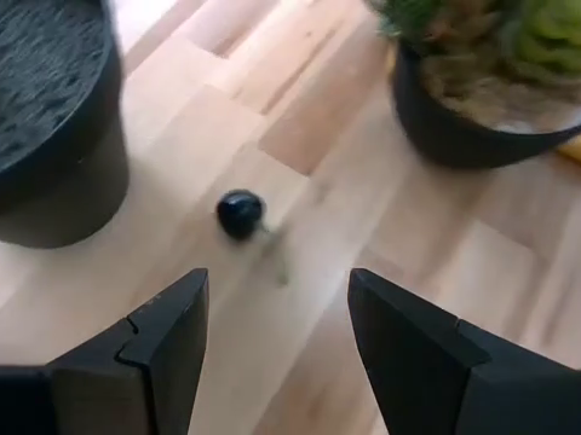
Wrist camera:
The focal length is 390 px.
The small dark ball @ (239, 212) is how far from the camera? I need it in centimetres. Answer: 19.6
Where's the small dark ball @ (239, 212) relative to the claw, left or right? Answer: left
